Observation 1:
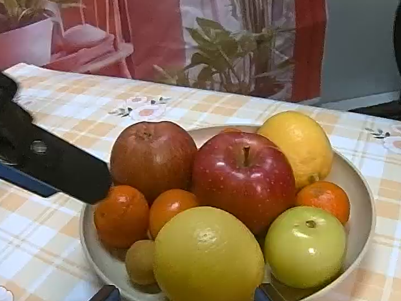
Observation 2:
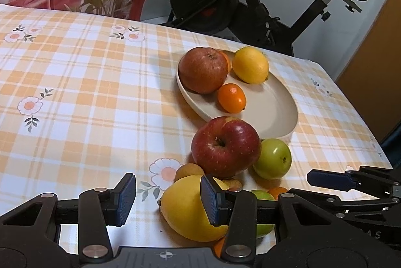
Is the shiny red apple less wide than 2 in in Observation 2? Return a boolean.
False
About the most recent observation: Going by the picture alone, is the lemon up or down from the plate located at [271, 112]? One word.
Up.
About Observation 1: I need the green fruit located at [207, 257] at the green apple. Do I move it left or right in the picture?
Right.
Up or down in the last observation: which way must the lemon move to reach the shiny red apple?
Down.
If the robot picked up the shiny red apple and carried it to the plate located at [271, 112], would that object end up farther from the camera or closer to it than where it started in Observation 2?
Farther.
